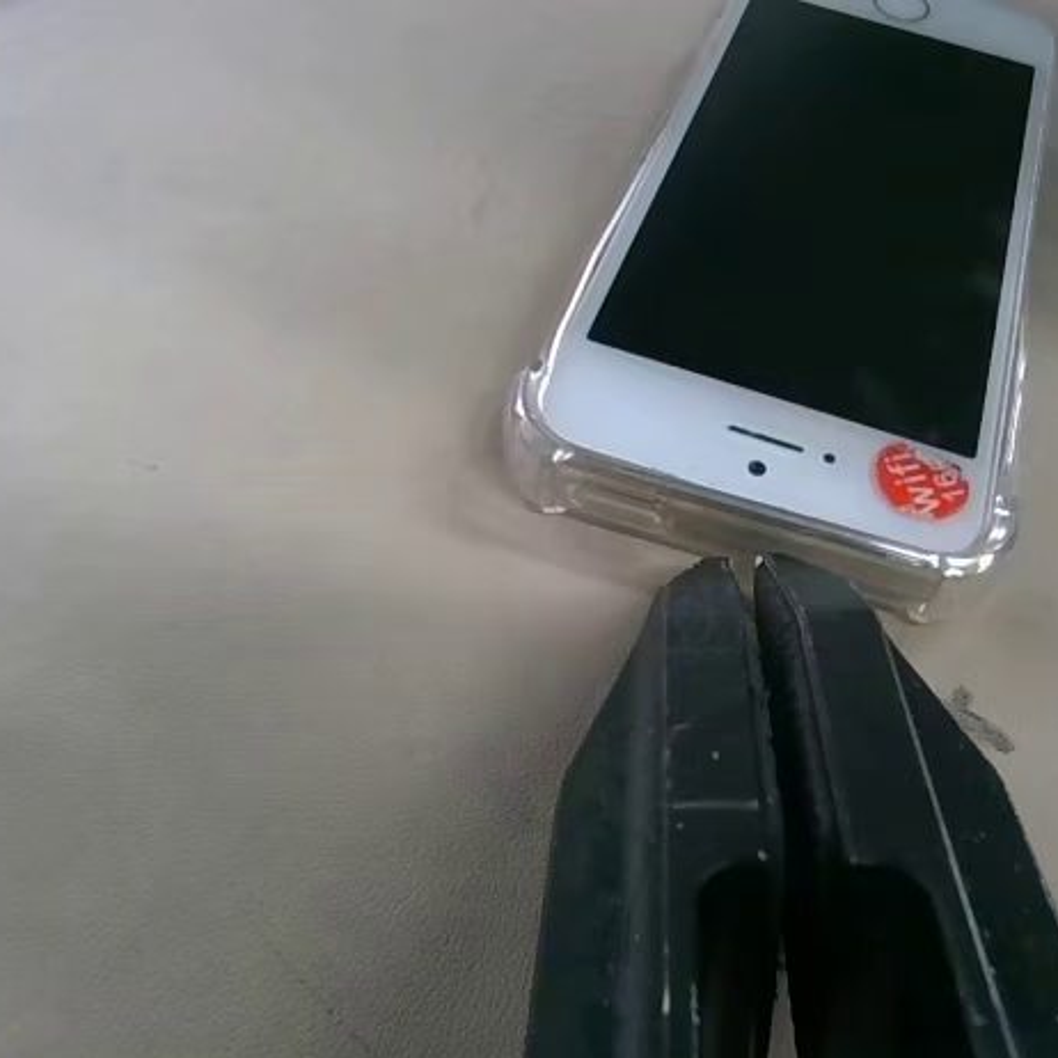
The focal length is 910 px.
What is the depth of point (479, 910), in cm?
8.4
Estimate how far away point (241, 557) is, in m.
0.100
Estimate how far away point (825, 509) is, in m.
0.103
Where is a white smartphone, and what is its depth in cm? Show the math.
Pixel: (791, 342)
Opposite edges: (616, 215), (1021, 289)
Apparent size = sqrt((1021 - 616)**2 + (289 - 215)**2) = 412 px
True size ~ 5.6 cm
Depth = focal length * true size / apparent size = 910 * 5.6 / 412 = 12.4 cm
